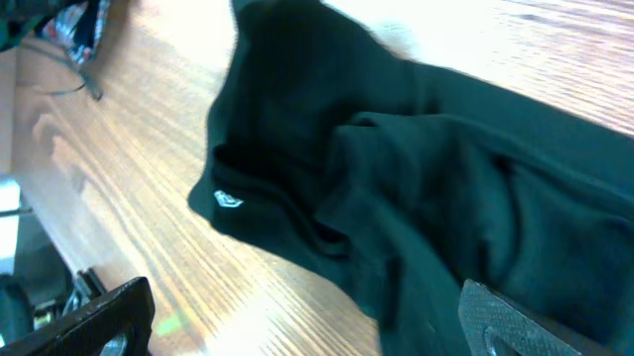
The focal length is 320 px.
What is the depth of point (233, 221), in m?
0.222
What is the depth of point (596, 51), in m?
0.145
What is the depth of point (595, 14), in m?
0.145
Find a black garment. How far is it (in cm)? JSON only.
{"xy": [446, 198], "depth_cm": 17.3}
